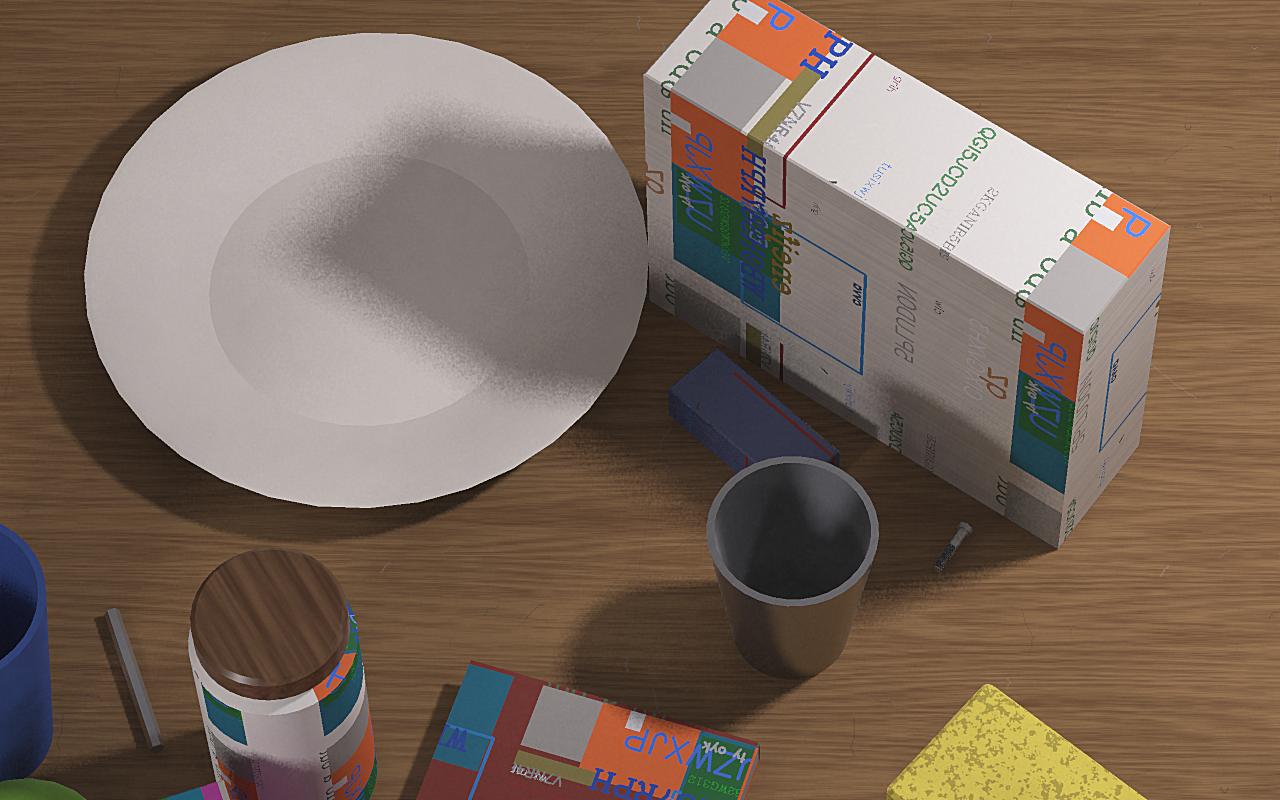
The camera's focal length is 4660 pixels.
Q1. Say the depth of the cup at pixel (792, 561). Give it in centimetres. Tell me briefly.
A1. 186 centimeters, roughly.

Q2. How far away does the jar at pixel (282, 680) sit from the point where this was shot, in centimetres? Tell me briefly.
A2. 170 centimeters.

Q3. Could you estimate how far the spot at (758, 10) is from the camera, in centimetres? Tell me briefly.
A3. 182 centimeters, roughly.

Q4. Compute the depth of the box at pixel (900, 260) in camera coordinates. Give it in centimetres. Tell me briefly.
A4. About 178 centimeters from the camera.

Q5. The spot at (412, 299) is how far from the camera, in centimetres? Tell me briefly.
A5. Around 194 centimeters.

